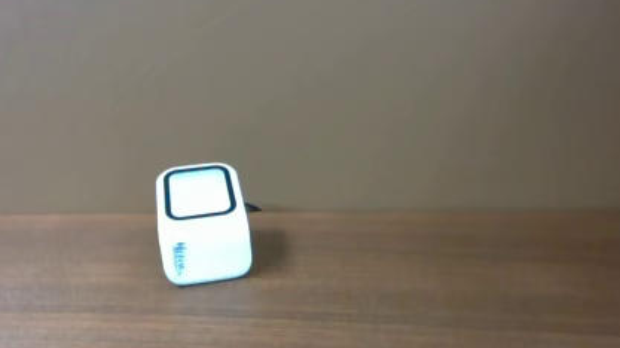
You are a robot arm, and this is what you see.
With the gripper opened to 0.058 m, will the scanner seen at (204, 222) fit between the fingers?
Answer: no
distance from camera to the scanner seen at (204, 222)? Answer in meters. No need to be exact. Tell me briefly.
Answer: I'd estimate 0.47 m.
